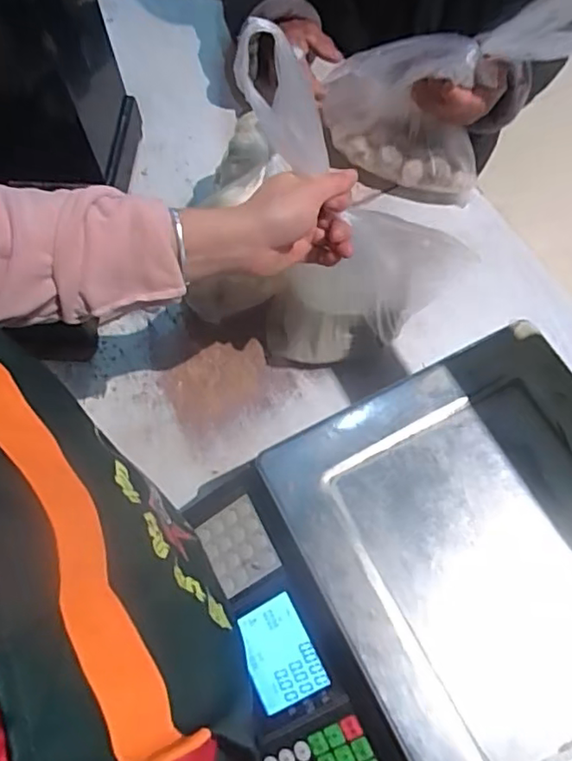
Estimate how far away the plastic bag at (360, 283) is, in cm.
62.7
